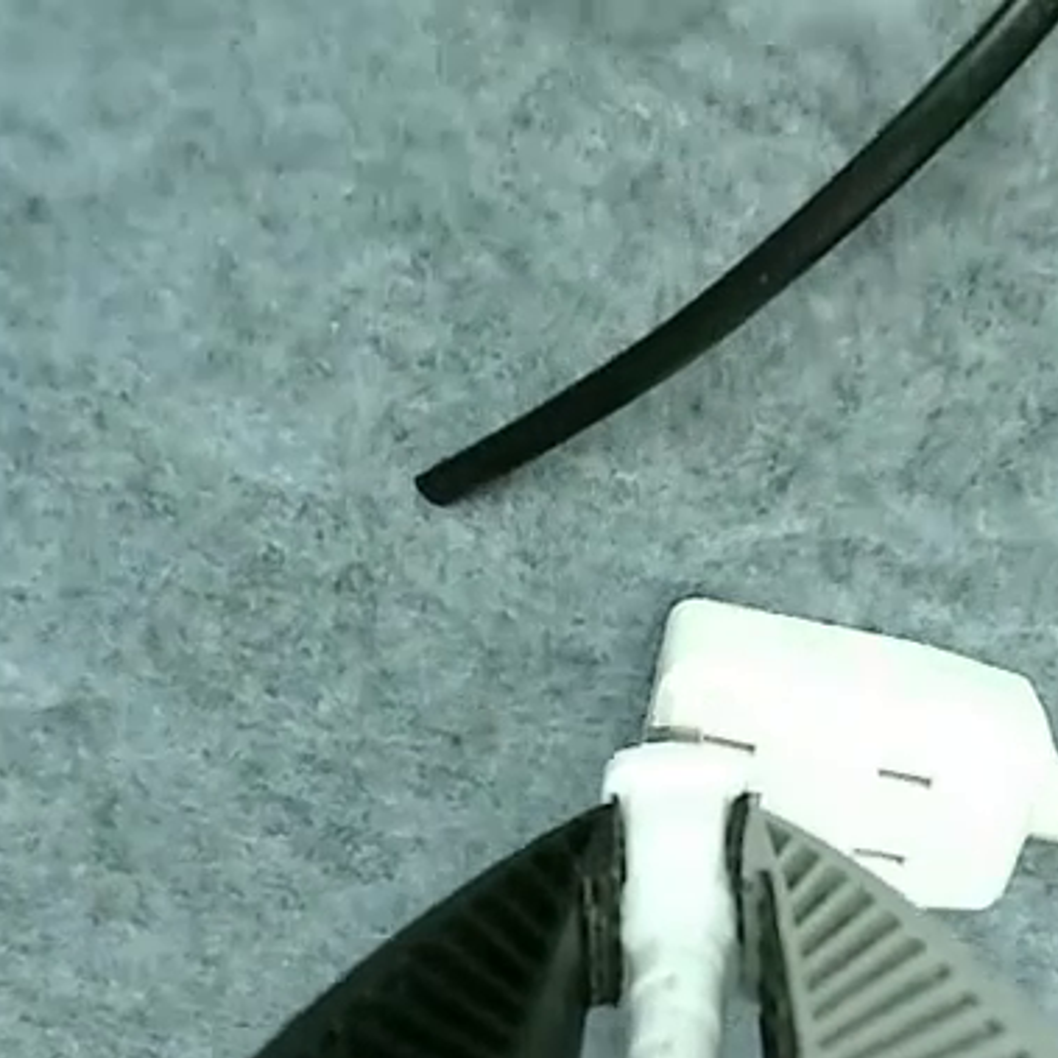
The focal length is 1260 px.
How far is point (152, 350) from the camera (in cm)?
15.2
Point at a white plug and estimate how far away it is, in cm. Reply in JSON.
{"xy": [905, 752], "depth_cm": 15.1}
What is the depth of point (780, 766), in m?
0.149
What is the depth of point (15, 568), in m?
0.165
